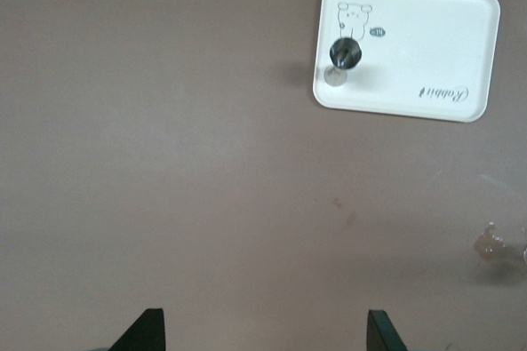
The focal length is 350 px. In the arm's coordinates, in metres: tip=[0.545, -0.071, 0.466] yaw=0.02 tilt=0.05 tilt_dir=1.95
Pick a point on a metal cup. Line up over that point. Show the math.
Metal cup: pixel (346, 55)
Going straight down, the gripper lands at: (286, 223)
Gap right in the image ≈ 0.095 m
Gap up in the image ≈ 0.257 m
Image right, in the arm's axes = (cos(yaw), sin(yaw)) = (cos(0.02), sin(0.02)) = (1.000, 0.020)
Image up, in the arm's axes = (-sin(yaw), cos(yaw)) = (-0.020, 1.000)
Move = gap right × image right + gap up × image up = 0.095 × (1.000, 0.020) + 0.257 × (-0.020, 1.000) = (0.090, 0.259) m
Goal = tip + move = (0.545, -0.071) + (0.090, 0.259) = (0.635, 0.188) m
Distance to move = √(0.090² + 0.259²) = 0.274 m
Lined up already (within 0.02 m)? 0.274 ≥ 0.02, so no
